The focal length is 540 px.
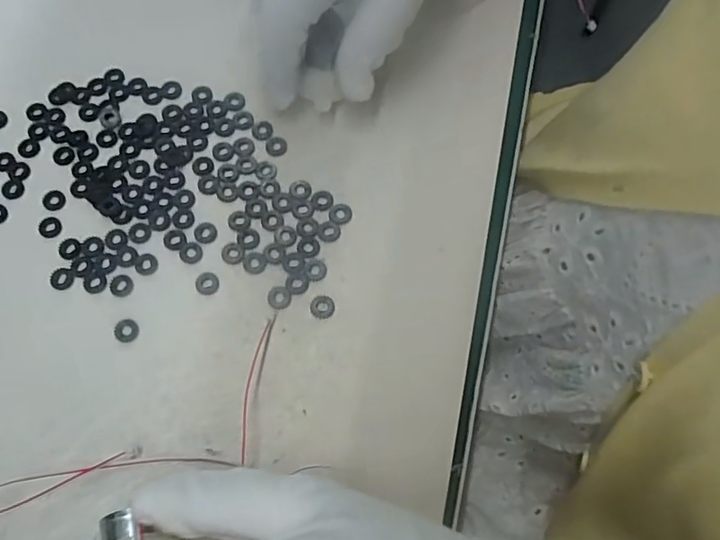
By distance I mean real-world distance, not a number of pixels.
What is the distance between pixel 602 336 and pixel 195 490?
20.0 cm

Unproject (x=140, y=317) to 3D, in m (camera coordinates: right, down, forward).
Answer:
(-0.100, 0.021, 0.230)

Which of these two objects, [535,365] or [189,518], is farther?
[535,365]

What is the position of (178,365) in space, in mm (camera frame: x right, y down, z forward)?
(-80, 42, 226)

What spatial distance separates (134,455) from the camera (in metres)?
0.206

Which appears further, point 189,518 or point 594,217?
point 594,217

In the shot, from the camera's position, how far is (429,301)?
0.803 feet

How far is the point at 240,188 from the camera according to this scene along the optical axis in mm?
259

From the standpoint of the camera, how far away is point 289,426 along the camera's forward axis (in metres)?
0.221

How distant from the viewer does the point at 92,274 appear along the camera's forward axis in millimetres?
234

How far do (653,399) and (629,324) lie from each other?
36 millimetres

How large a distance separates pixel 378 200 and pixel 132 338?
132 millimetres

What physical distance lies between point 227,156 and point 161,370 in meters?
0.111

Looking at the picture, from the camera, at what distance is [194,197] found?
25.5cm

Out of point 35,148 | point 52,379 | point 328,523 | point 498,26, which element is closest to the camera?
point 328,523

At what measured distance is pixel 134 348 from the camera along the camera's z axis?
0.225 m

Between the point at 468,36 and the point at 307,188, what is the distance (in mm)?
129

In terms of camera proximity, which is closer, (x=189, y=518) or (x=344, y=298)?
(x=189, y=518)

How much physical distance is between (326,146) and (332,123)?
1.3 centimetres

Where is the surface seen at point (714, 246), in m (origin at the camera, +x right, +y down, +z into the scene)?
(0.128, -0.008, 0.223)

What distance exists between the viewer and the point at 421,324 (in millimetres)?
241

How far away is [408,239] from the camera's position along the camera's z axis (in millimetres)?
258

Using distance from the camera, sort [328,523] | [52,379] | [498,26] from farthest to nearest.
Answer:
[498,26] → [52,379] → [328,523]
